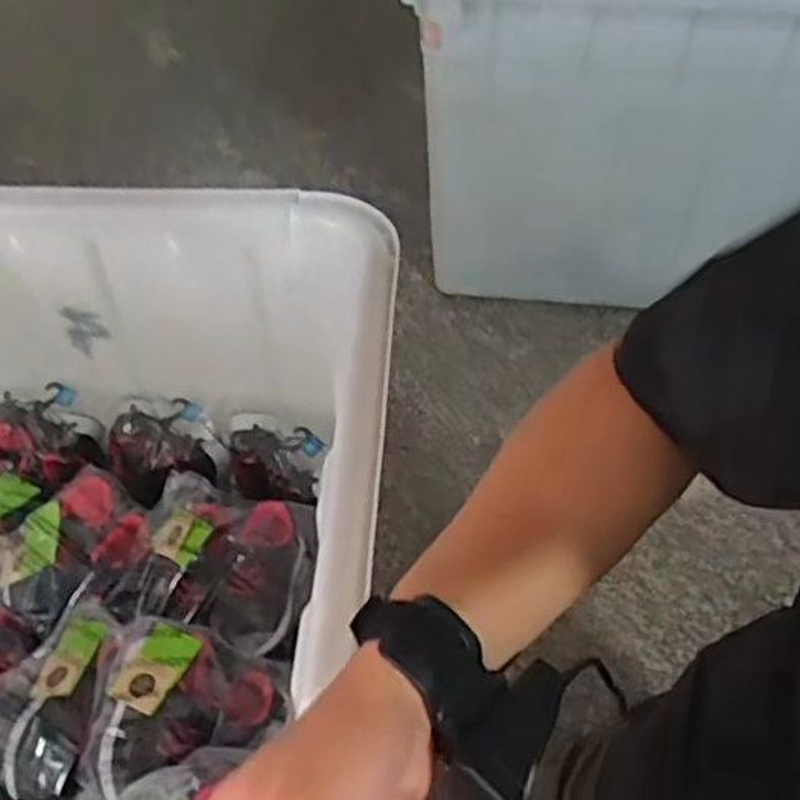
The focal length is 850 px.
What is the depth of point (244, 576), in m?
0.880
